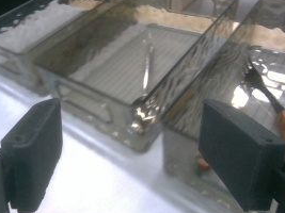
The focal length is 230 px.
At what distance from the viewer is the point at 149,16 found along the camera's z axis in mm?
437

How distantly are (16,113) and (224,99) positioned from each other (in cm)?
27.9

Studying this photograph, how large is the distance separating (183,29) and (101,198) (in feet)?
1.06

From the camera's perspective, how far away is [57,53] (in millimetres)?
284

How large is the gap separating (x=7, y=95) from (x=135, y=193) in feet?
0.83

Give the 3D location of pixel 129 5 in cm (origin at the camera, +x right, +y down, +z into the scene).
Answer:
(-2.2, -16.8, 38.0)

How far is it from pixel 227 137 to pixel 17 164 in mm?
70

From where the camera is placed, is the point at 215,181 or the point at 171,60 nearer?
the point at 215,181

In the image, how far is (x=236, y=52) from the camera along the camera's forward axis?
312mm

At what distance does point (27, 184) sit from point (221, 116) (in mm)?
70

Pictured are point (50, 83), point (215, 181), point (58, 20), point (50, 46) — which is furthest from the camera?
point (58, 20)

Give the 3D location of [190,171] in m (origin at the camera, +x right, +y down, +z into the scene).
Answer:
(0.040, 0.056, 0.209)

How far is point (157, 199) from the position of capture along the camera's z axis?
223mm

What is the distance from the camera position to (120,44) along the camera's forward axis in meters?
0.39

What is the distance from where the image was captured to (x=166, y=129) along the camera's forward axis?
7.46 inches

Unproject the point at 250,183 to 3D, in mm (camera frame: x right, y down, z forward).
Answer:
(33, 24, 77)

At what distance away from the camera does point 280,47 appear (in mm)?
359

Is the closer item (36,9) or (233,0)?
(233,0)

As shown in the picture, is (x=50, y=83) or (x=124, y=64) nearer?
(x=50, y=83)

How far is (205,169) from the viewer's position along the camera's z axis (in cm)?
19.3

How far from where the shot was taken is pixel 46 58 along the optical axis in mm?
272

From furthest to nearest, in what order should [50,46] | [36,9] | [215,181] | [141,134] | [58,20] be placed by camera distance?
[58,20], [36,9], [50,46], [141,134], [215,181]

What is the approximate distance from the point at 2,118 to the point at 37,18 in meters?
0.23
